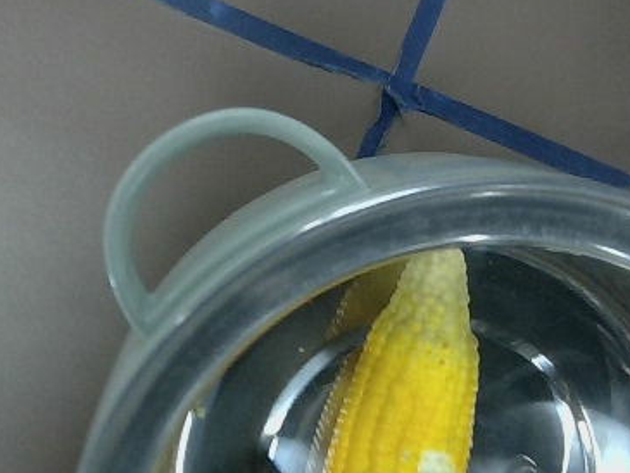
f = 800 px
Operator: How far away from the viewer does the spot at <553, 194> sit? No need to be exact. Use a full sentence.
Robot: The picture puts the spot at <553, 194> at a depth of 20 centimeters.
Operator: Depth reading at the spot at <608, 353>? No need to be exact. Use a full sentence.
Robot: From the viewpoint of this photo, the spot at <608, 353> is 30 centimeters away.
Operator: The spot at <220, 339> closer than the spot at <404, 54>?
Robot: Yep
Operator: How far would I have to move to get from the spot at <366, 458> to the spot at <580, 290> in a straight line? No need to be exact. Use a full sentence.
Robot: In the real scene, the spot at <366, 458> and the spot at <580, 290> are separated by 10 centimeters, point to point.
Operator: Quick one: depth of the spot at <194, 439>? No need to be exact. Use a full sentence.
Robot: Measured from the camera, the spot at <194, 439> is 29 centimeters away.
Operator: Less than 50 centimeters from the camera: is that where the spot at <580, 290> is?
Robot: Yep
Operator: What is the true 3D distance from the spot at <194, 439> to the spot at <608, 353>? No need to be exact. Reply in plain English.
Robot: Straight-line distance, the spot at <194, 439> to the spot at <608, 353>: 16 centimeters.
